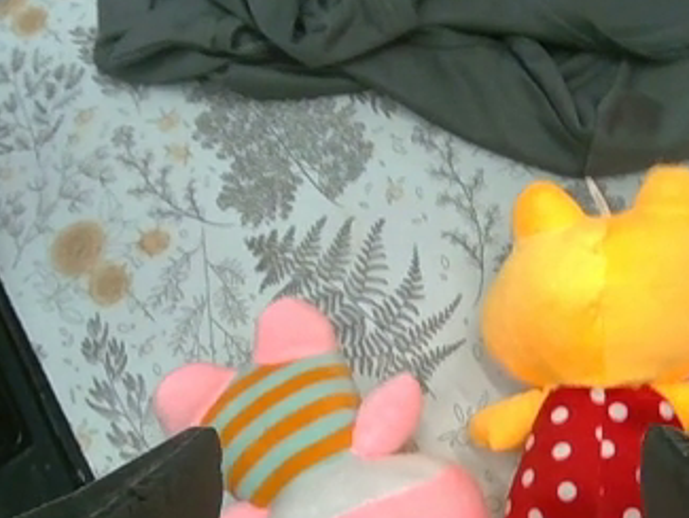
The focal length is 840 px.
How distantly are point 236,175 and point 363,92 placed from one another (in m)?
0.10

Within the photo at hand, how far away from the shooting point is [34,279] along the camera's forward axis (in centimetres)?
57.2

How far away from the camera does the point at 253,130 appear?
1.877 ft

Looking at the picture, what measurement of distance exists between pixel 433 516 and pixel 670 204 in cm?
18.0

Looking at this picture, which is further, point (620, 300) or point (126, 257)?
point (126, 257)

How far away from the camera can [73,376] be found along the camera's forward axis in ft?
1.73

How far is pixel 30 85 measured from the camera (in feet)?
2.15

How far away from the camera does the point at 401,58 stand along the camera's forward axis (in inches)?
21.25

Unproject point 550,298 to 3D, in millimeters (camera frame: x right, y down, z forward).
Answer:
(93, 18, 370)

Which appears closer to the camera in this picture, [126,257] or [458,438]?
[458,438]

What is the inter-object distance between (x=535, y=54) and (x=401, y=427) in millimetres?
246

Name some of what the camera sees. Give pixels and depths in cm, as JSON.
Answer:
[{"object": "striped shirt", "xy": [289, 423], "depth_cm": 39.4}]

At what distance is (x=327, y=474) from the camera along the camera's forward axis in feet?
1.22

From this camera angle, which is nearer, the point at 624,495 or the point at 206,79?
the point at 624,495

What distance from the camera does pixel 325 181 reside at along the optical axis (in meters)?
0.54

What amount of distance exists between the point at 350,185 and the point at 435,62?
0.09 meters

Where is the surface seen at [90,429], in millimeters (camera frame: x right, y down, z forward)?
(-151, 102, 507)

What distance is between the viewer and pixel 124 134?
60.6cm
